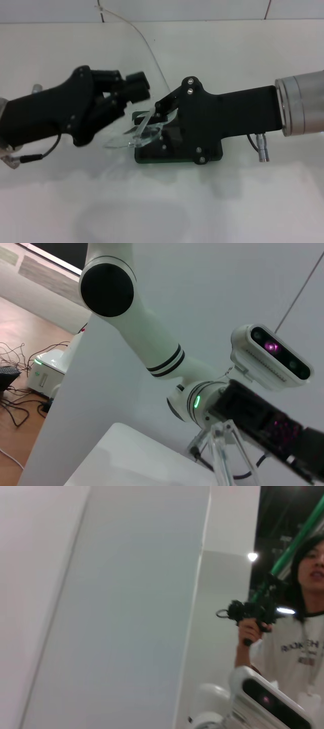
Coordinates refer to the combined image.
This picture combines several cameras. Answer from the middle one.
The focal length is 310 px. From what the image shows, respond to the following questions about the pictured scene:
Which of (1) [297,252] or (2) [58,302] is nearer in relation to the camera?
(1) [297,252]

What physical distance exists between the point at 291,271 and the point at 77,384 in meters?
0.51

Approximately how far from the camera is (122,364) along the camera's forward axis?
67.8cm

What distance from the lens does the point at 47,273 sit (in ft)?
9.97

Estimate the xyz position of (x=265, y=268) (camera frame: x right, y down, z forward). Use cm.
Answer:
(18.9, -18.5, 58.3)

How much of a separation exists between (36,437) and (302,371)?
1.39m

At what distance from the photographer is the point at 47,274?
303.4 cm

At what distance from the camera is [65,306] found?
2.82 meters

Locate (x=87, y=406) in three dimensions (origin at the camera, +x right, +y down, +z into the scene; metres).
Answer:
(-0.185, 0.096, 0.723)

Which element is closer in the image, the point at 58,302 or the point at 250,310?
the point at 250,310

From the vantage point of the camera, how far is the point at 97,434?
0.74m

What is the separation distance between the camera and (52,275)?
10.038 feet

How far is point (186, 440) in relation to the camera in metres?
0.71

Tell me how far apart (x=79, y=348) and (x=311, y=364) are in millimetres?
491

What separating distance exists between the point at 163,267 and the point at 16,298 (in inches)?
98.00

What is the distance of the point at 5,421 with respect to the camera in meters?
1.47

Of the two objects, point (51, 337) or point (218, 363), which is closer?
point (218, 363)
